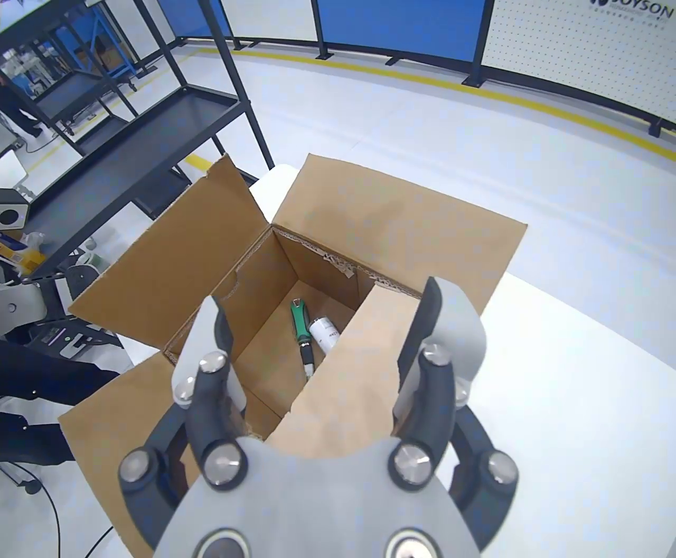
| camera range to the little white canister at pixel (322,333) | 42.1 centimetres. |
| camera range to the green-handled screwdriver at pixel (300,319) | 44.9 centimetres. |
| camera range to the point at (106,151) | 69.5 centimetres. |
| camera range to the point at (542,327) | 39.2 centimetres. |
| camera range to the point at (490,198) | 131.9 centimetres. |
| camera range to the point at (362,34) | 207.3 centimetres. |
